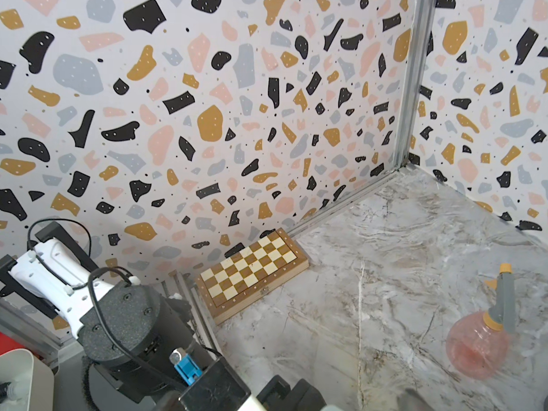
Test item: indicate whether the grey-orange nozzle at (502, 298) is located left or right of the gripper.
right
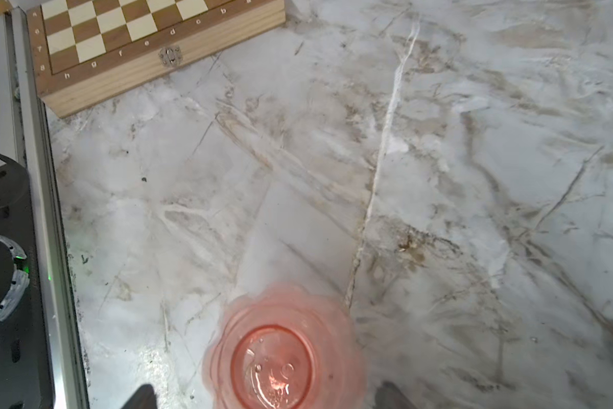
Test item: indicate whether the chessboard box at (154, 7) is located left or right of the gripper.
left
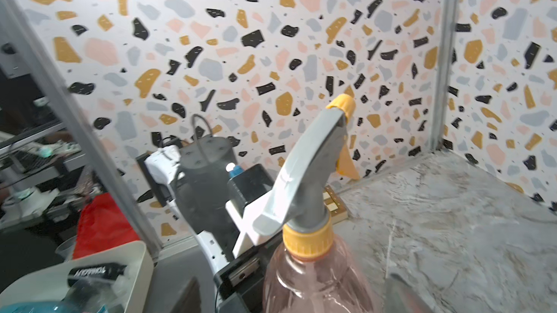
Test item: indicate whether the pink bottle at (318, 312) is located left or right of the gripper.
right
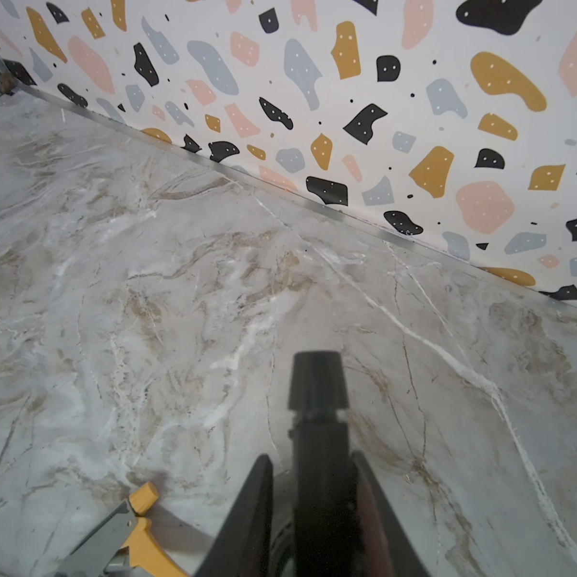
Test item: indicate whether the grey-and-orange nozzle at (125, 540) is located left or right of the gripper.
left
